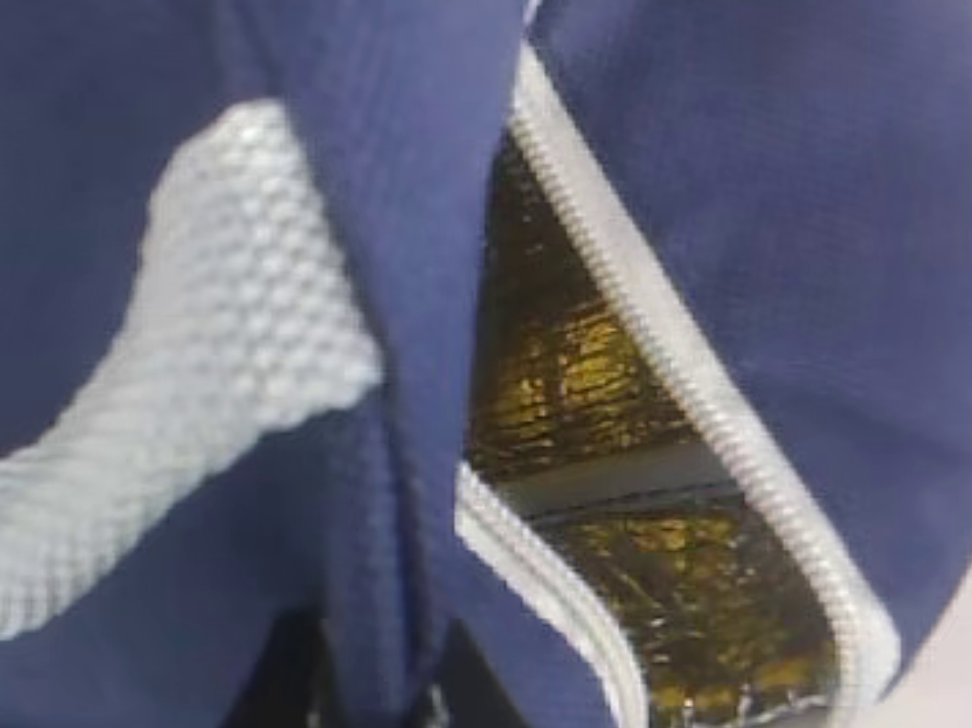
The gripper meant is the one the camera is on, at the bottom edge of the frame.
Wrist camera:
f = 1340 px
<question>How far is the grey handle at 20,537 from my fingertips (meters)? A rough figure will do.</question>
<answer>0.04 meters</answer>
